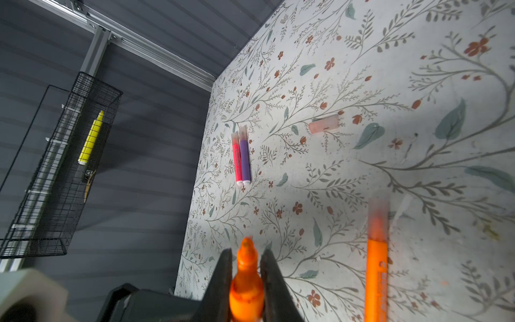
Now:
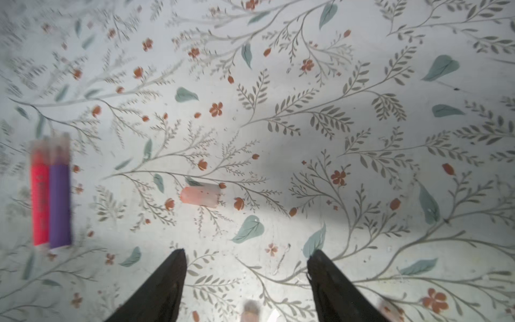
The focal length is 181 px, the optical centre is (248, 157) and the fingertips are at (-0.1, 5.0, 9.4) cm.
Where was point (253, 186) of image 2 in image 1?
[369, 101]
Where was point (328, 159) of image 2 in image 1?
[457, 38]
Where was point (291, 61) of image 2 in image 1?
out of view
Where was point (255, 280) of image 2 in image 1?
[381, 173]
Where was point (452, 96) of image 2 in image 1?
out of view
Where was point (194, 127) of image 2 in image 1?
[315, 84]
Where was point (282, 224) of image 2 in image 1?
[405, 119]
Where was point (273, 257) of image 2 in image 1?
[398, 149]
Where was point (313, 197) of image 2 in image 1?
[441, 82]
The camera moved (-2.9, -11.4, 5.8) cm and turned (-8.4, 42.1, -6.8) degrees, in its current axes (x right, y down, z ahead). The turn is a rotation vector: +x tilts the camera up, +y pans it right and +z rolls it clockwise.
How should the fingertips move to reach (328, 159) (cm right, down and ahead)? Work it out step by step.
Match in image 1: (457, 38)
Lens distortion: small, but non-square pixels can throw off triangulation
Depth ≈ 17.0 cm
Right of the camera = (x − centre x) × depth / focal length = (328 − 248) × 17.0 / 181 = 7.5 cm
Down from the camera = (y − centre y) × depth / focal length = (159 − 157) × 17.0 / 181 = 0.2 cm
From the fingertips = (right, down, depth) − fingertips = (7.5, 0.2, 17.0) − (-0.1, 5.0, 9.4) = (7.6, -4.8, 7.6) cm
Between the fingers? no
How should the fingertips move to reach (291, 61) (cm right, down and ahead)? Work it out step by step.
Match in image 1: out of view, so can't triangulate
Depth ≈ 19.6 cm
Right of the camera ≈ 4.8 cm
Down from the camera ≈ -9.8 cm
From the fingertips = (right, down, depth) − fingertips = (4.8, -9.8, 19.6) − (-0.1, 5.0, 9.4) = (4.9, -14.8, 10.2) cm
Between the fingers? no
